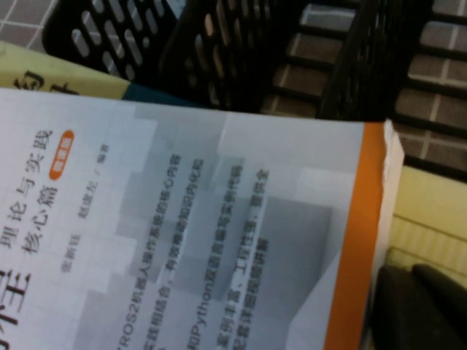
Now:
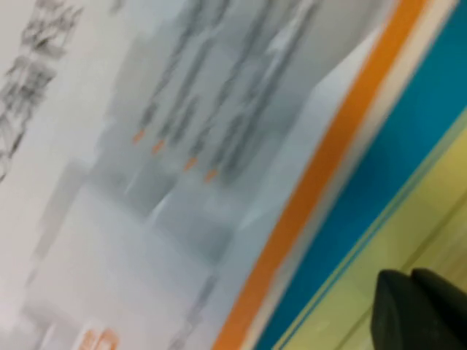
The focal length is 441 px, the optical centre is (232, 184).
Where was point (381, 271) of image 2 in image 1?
on the gripper
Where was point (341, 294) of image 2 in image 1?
out of view
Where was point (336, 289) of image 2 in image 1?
out of view
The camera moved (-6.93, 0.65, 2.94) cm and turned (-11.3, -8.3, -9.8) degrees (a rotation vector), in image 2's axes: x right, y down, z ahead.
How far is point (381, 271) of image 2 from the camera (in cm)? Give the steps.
In image 1: it moves with the camera, so can't triangulate
Estimated depth ≈ 11.5 cm
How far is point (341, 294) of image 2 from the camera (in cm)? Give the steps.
In image 1: out of view, so can't triangulate
Estimated depth ≈ 13.6 cm
